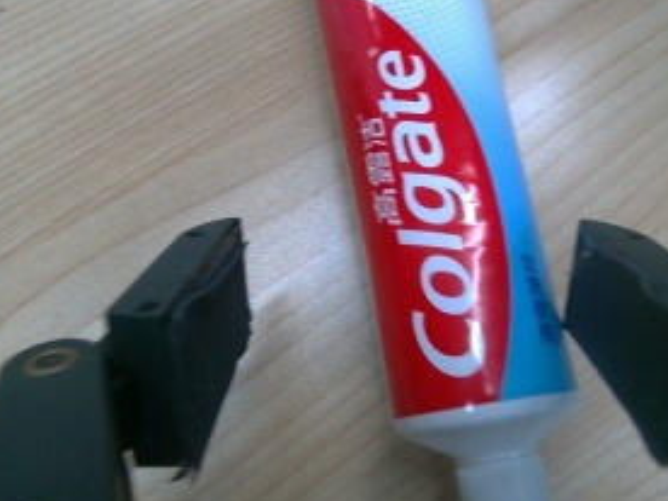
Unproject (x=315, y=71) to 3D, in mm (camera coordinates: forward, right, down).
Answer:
(148, -5, -50)

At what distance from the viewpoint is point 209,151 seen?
0.466 ft

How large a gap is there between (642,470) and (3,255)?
166 mm

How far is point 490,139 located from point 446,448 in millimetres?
65

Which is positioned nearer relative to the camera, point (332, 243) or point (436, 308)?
point (436, 308)

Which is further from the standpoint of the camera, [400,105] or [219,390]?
[400,105]

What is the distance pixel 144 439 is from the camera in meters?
0.076

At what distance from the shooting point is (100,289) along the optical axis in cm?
13.4

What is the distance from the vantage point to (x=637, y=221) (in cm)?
13.6

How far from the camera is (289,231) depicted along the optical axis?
137 mm

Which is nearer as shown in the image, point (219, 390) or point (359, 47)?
point (219, 390)

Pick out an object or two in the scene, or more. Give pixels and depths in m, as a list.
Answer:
- toothpaste tube (444, 202): 0.106 m

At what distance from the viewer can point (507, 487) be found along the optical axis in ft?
0.322

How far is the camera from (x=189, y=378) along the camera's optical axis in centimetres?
7.6

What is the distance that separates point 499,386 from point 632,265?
34 millimetres

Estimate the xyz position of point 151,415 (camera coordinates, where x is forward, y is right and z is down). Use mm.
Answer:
(75, -25, 23)

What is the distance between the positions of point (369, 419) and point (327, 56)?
8.8 centimetres

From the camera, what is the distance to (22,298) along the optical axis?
13.3 centimetres
